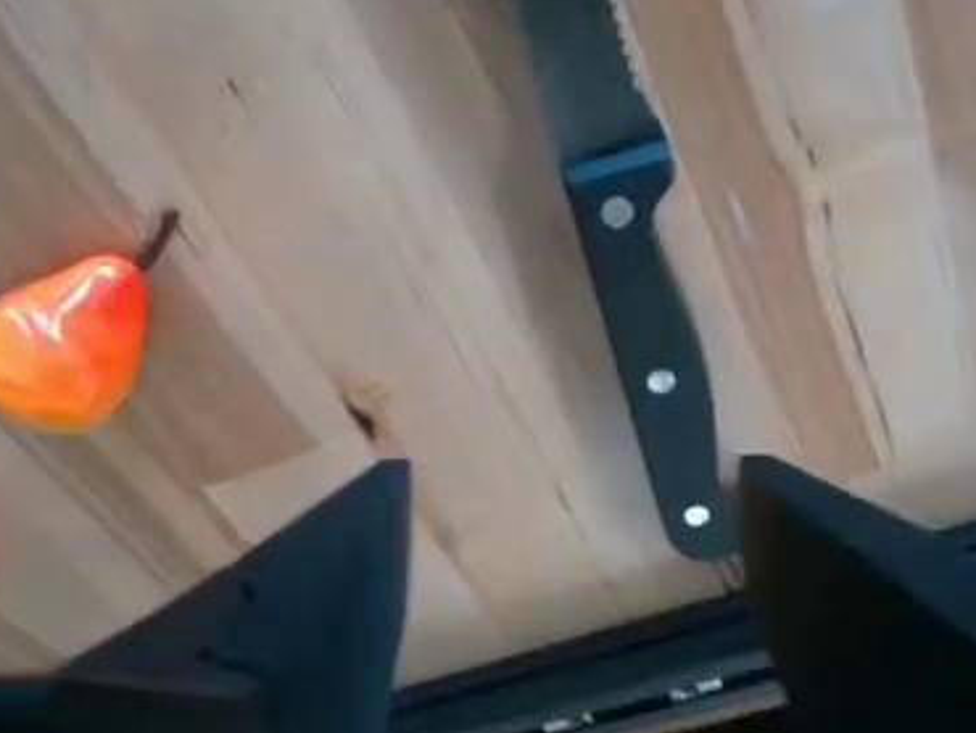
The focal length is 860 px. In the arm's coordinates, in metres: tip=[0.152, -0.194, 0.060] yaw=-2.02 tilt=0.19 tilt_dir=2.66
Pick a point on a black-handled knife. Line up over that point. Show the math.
Black-handled knife: at (629, 301)
Going straight down, the gripper lands at: (566, 243)
Error right in the image ≈ 0.011 m
Error up in the image ≈ -0.006 m
Image right, in the arm's axes = (cos(yaw), sin(yaw)) = (cos(-2.02), sin(-2.02)) = (-0.434, -0.901)
Image up, in the arm's axes = (-sin(yaw), cos(yaw)) = (0.901, -0.434)
Move = error right × image right + error up × image up = 0.011 × (-0.434, -0.901) + (-0.006) × (0.901, -0.434) = (-0.010, -0.007) m
Goal = tip + move = (0.152, -0.194) + (-0.010, -0.007) = (0.142, -0.201) m
Length of the move = √((-0.010)² + (-0.007)²) = 0.012 m
Lined up before moving (within 0.02 m)? 0.012 < 0.02, so yes
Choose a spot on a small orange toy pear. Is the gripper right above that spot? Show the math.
Small orange toy pear: at (56, 341)
Going straight down, the gripper lands at: (566, 243)
Error right in the image ≈ -0.097 m
Error up in the image ≈ -0.011 m
Image right, in the arm's axes = (cos(yaw), sin(yaw)) = (cos(-2.02), sin(-2.02)) = (-0.434, -0.901)
Image up, in the arm's axes = (-sin(yaw), cos(yaw)) = (0.901, -0.434)
Move = error right × image right + error up × image up = -0.097 × (-0.434, -0.901) + (-0.011) × (0.901, -0.434) = (0.032, 0.092) m
Goal = tip + move = (0.152, -0.194) + (0.032, 0.092) = (0.184, -0.102) m
Length of the move = √(0.032² + 0.092²) = 0.097 m
Lined up (within 0.02 m)? 0.097 ≥ 0.02, so no
